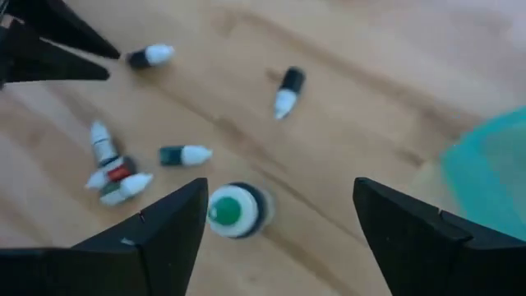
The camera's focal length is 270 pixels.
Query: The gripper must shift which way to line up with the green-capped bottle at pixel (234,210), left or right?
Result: left
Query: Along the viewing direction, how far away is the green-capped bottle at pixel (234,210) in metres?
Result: 0.140
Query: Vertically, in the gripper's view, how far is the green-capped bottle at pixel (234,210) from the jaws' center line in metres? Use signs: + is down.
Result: 0.025
